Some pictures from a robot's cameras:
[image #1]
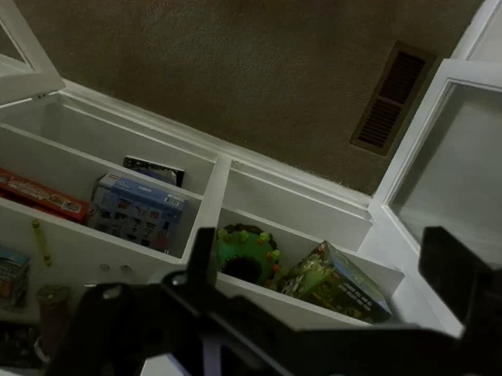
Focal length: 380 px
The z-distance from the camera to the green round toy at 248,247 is 885 mm.
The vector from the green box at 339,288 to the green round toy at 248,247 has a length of 221 mm.
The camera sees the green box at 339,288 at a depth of 836 mm.
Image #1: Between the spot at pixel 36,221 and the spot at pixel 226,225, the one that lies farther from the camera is the spot at pixel 226,225.
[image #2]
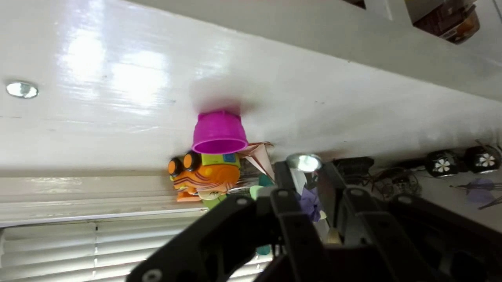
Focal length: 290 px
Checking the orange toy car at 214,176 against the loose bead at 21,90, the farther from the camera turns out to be the orange toy car.
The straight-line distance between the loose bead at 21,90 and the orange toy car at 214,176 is 251 mm.
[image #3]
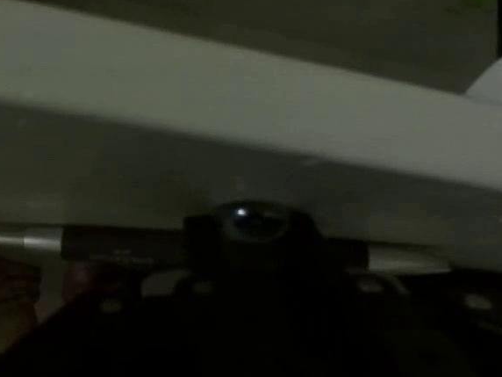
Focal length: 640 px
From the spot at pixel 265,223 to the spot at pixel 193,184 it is 24 mm.
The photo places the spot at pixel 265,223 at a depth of 164 mm.
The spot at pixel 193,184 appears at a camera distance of 150 mm.
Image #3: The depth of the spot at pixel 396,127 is 139 mm.
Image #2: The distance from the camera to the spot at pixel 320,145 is 483 mm.
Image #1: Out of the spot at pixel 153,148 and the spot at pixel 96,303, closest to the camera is the spot at pixel 96,303.
